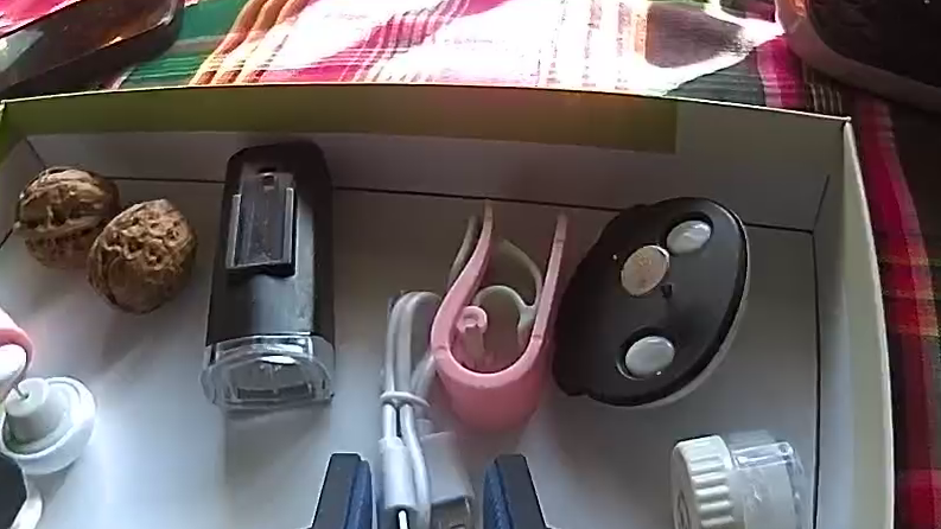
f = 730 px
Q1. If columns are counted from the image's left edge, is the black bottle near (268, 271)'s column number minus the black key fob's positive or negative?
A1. negative

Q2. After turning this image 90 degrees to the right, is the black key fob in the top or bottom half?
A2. bottom

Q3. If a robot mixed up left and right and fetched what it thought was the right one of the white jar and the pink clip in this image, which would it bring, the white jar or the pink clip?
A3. the pink clip

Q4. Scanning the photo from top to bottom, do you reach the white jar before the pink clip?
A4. no

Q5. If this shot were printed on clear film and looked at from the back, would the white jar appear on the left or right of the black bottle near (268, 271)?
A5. left

